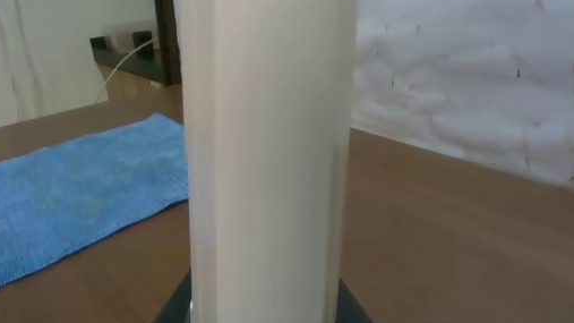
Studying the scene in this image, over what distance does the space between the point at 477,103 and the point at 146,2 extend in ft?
5.21

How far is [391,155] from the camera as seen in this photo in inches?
19.76

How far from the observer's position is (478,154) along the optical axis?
1.543 ft

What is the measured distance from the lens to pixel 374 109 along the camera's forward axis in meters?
0.56

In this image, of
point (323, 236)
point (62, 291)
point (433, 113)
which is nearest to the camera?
point (323, 236)

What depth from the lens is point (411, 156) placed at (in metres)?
0.50

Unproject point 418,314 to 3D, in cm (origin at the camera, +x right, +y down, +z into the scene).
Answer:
(9.3, 10.8, 27.3)

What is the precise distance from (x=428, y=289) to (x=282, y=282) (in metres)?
0.26

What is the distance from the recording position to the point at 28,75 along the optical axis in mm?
1398

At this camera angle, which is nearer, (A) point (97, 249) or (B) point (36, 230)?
(A) point (97, 249)

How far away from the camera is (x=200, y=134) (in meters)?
0.06

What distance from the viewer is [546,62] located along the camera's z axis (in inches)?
15.49

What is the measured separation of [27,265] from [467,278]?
37.5 centimetres

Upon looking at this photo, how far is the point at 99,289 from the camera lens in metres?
0.29

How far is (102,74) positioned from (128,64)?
38.4 cm

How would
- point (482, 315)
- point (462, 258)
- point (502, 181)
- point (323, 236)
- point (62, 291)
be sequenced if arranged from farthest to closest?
point (502, 181) → point (462, 258) → point (62, 291) → point (482, 315) → point (323, 236)

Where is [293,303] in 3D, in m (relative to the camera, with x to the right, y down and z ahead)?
(0.001, 0.025, 0.066)

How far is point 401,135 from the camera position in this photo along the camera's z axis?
0.54 metres

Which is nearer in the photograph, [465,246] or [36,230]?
[465,246]

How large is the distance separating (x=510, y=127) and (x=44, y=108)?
1.65 metres

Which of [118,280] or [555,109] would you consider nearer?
[118,280]

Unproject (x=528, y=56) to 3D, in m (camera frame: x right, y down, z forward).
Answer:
(0.251, -0.110, 0.403)

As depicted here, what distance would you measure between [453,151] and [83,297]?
17.55 inches
